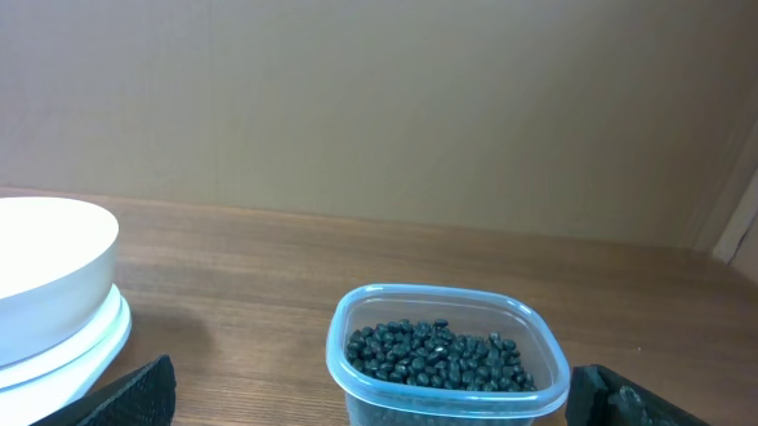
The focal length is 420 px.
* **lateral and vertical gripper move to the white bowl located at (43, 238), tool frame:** Left by 0.290 m / down by 0.083 m
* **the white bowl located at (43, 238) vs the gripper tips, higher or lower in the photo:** Higher
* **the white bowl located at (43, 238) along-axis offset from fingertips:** 0.247 m
